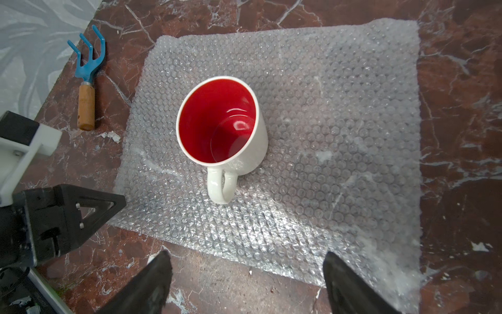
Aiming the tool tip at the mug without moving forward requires 3.4 centimeters left and 2.4 centimeters up.
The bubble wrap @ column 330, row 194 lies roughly 14.8 centimeters from the fingertips.
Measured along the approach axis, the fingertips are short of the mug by 15.7 centimeters.
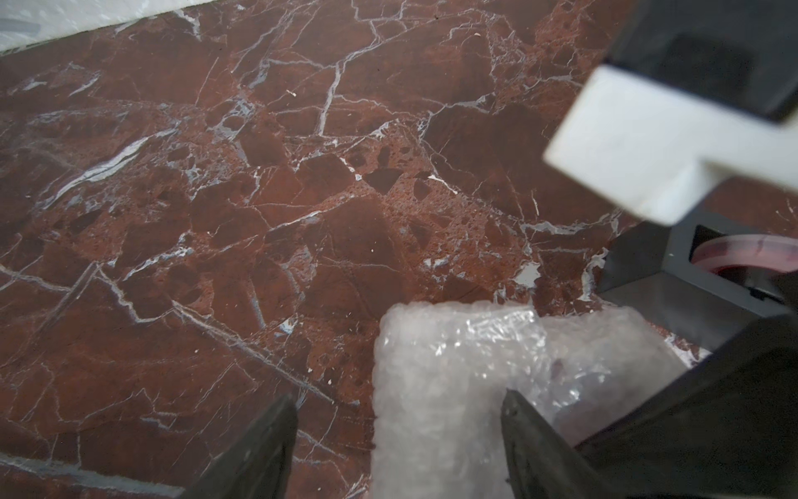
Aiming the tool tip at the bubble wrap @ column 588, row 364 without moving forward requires 6.8 centimeters right and 0.9 centimeters up.
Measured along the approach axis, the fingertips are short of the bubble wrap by 0.8 centimeters.
